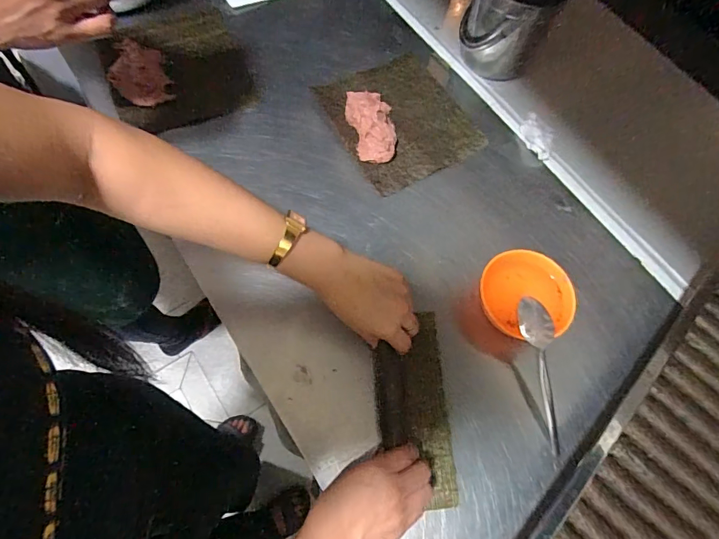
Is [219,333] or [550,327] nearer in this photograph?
[550,327]

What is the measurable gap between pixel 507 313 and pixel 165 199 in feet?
1.239

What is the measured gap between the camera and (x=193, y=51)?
0.635m

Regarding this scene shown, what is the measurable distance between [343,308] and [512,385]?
0.769 feet

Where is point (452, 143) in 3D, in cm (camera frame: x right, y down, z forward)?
(13.2, -17.9, 60.7)

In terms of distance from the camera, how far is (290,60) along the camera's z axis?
0.644 meters

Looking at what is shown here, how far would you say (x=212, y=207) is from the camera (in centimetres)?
33.7

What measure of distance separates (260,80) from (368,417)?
1.620ft

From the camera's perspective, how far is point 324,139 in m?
0.585

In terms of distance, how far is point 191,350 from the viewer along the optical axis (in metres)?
1.240

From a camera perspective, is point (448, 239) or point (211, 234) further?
point (448, 239)

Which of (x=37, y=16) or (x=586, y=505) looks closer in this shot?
(x=37, y=16)

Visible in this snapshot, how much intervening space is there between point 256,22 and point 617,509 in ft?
2.612

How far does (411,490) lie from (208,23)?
708 mm

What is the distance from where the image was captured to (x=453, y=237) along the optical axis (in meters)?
0.542

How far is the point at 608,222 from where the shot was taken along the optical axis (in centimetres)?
57.7

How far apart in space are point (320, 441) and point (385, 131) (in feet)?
1.291

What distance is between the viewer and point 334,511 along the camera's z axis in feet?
1.154

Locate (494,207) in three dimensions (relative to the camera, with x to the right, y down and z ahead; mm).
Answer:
(178, -82, 565)

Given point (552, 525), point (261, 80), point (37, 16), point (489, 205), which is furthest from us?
point (261, 80)

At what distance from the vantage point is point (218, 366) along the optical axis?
1239 mm

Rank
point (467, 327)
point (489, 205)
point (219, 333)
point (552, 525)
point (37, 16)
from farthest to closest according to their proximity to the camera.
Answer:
point (219, 333) → point (489, 205) → point (467, 327) → point (552, 525) → point (37, 16)

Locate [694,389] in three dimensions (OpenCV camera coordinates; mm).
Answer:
(367, 132, 475)
